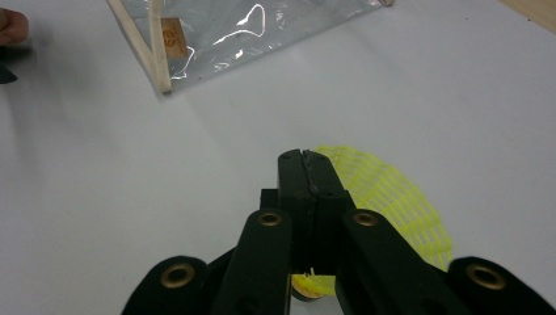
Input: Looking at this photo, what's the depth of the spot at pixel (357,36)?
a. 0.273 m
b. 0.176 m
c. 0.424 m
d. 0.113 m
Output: a
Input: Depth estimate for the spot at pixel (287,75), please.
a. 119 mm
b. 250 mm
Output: b
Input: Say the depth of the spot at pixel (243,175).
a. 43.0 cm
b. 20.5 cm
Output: b
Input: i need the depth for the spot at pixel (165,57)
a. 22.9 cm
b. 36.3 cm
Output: a
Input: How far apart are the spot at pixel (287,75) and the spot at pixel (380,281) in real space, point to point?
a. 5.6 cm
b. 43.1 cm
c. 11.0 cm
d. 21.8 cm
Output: d
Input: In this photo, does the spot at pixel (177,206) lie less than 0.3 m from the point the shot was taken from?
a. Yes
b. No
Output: a
